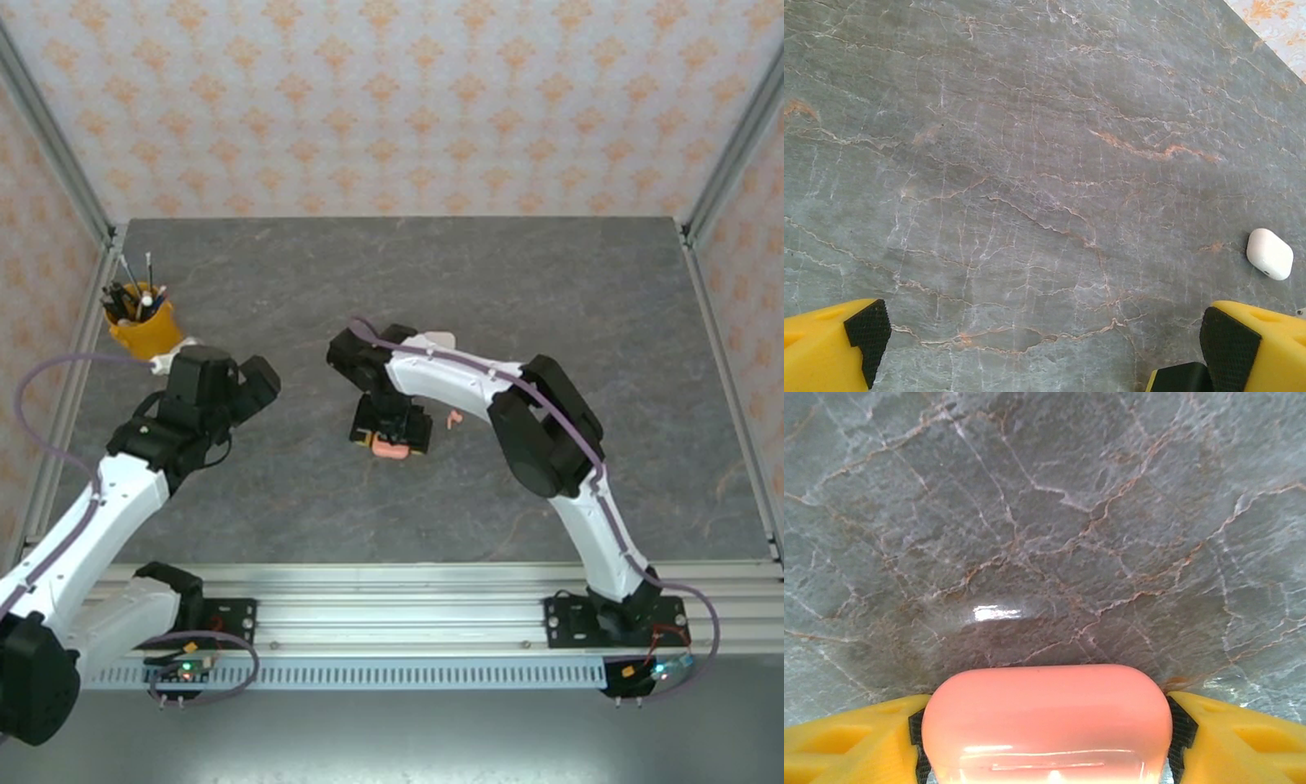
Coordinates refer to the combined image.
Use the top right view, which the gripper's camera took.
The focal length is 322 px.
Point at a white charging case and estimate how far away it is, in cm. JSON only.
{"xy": [1270, 254], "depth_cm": 34.3}
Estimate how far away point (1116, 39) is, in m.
0.335
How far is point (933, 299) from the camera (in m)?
0.211
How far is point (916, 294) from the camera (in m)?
0.207
